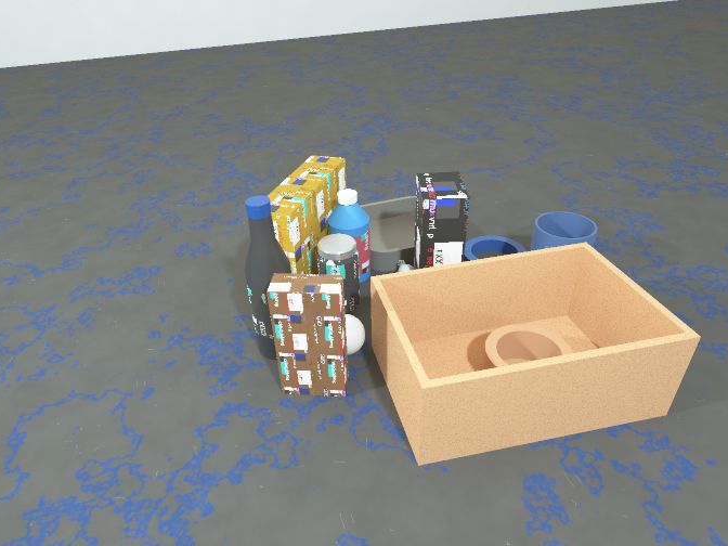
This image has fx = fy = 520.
Depth comparison of the spot at pixel <646, 194> and the jar at pixel <341, 262>: the farther is the spot at pixel <646, 194>.
In the real scene, the box at pixel <440, 219> and the bottle at pixel <262, 269> are separated by 27 cm, point to point.
The additional distance from the camera to the spot at pixel <194, 69>, beyond the spot at pixel <451, 158>, is 95 cm.
